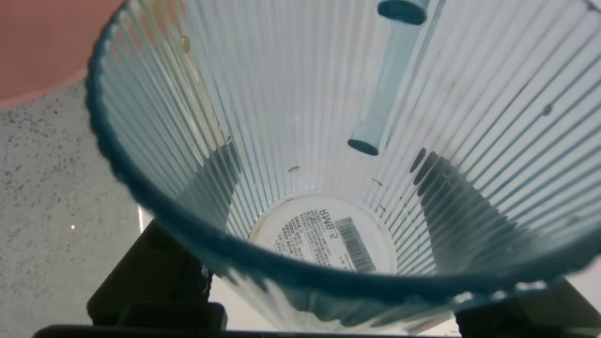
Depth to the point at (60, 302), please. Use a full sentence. The distance between the lens and the point at (60, 302) is 26.9cm.
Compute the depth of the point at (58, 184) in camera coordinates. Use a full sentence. The distance between the lens and the point at (58, 184) is 20.4cm.
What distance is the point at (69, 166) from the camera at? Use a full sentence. The point at (69, 166) lies at roughly 20.6cm from the camera.
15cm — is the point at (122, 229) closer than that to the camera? No.
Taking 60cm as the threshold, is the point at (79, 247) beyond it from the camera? No.
